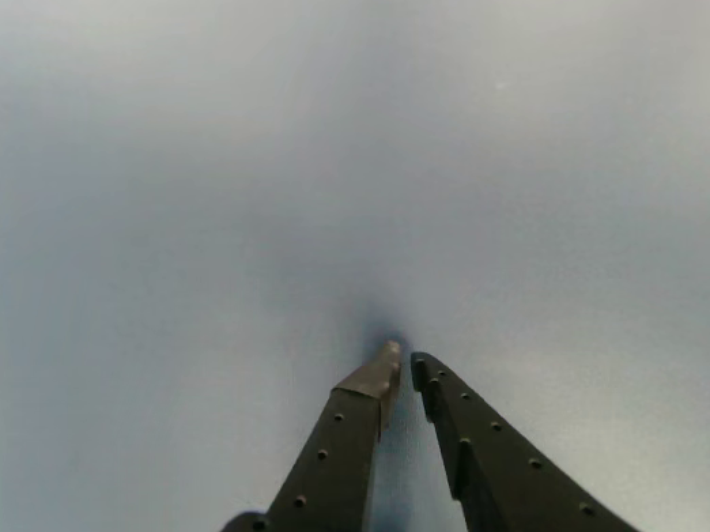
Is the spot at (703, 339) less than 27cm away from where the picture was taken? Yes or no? Yes.
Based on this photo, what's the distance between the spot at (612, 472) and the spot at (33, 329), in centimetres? 23
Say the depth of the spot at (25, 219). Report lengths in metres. 0.14
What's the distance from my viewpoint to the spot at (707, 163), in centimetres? 13
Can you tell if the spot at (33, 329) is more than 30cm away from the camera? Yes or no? No.
